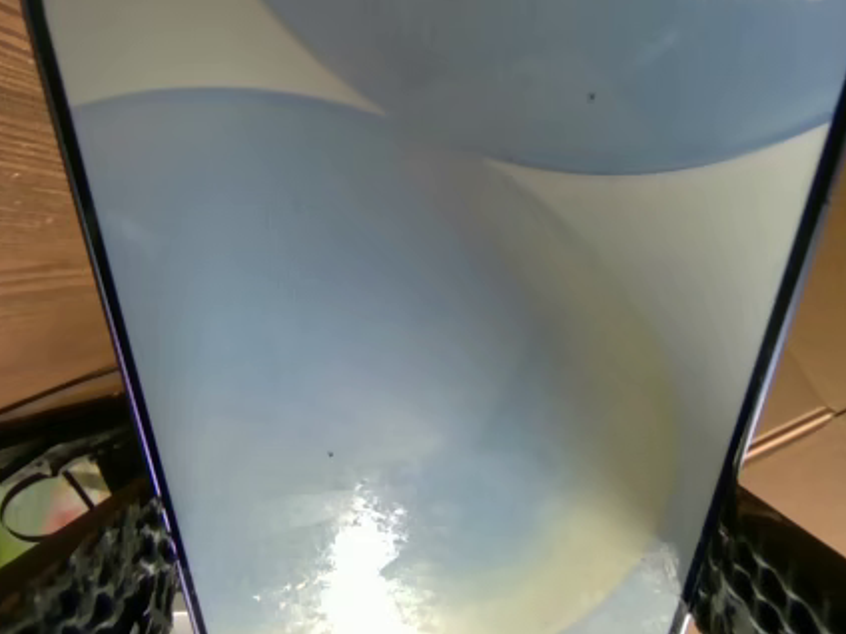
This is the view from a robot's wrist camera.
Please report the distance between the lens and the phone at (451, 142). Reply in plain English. The distance from the camera to the phone is 6.2 cm.
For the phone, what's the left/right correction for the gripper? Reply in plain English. The sideways correction needed to align the end effector with the phone is 0.1 cm right.
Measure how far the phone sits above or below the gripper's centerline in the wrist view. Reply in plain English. In the end effector frame, the vertical misalignment between the approach axis and the phone is 5.7 cm up.
